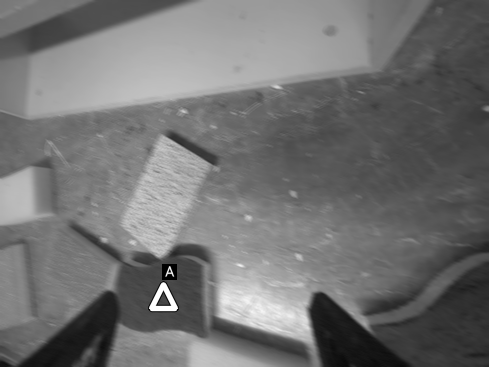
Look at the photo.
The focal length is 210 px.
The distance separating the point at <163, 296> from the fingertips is 5.9 in.
